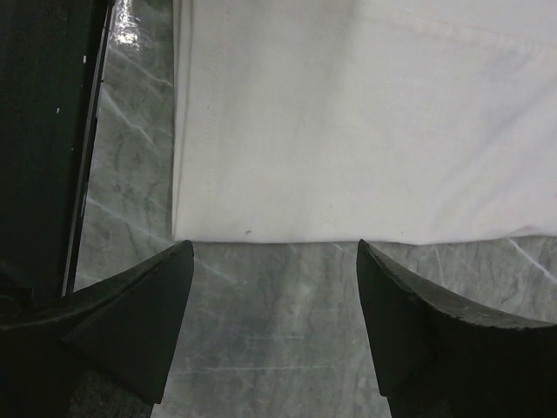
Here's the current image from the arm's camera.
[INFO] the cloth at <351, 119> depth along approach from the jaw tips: 9 cm
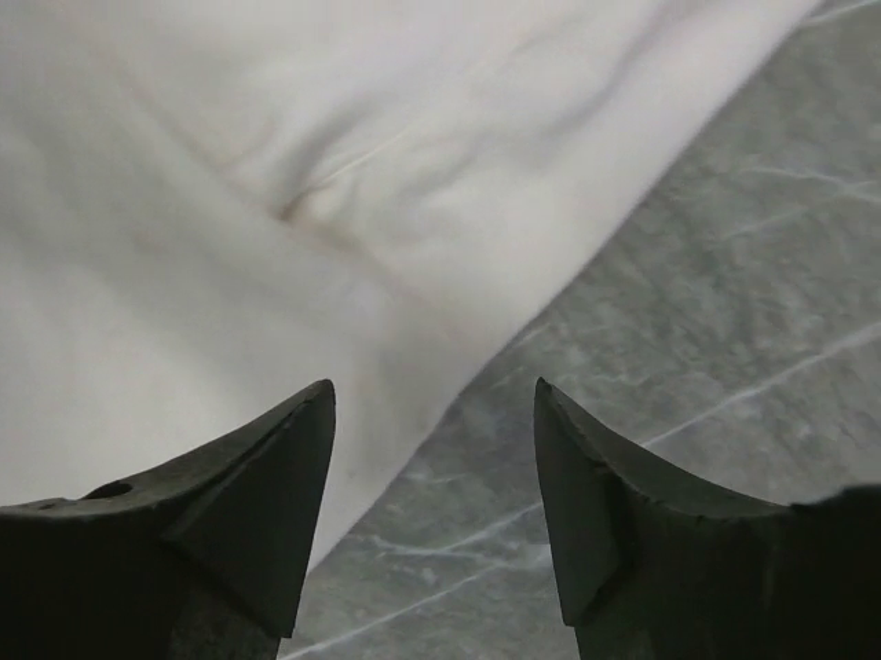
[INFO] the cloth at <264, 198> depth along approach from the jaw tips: 7 cm
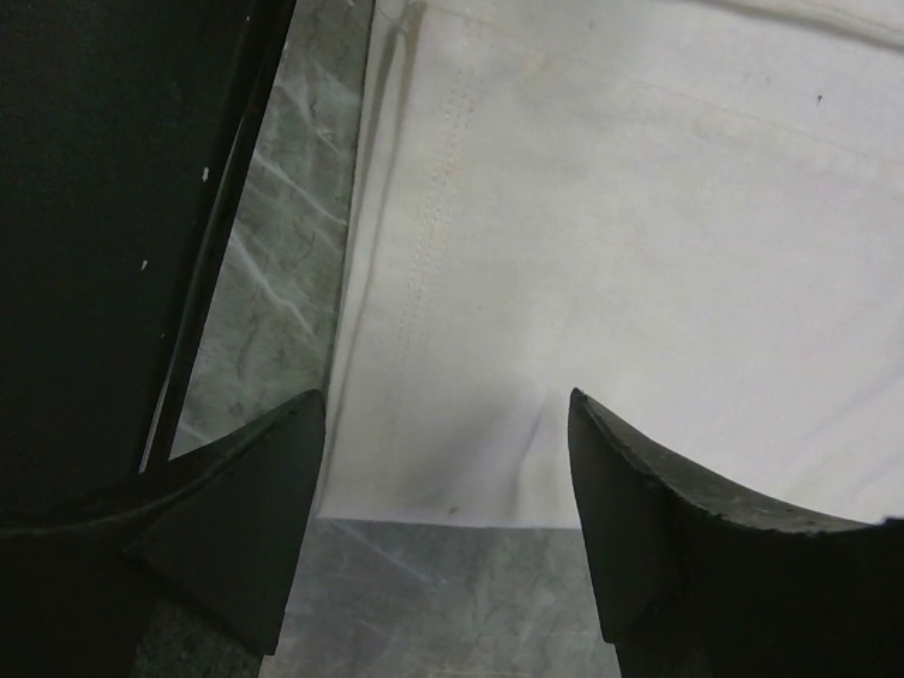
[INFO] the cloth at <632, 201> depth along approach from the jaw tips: 5 cm
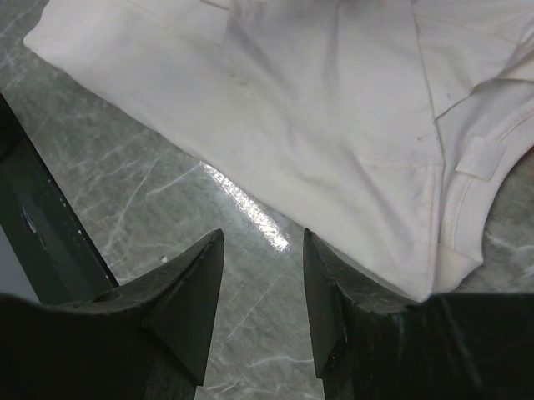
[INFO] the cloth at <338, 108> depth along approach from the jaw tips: 17 cm
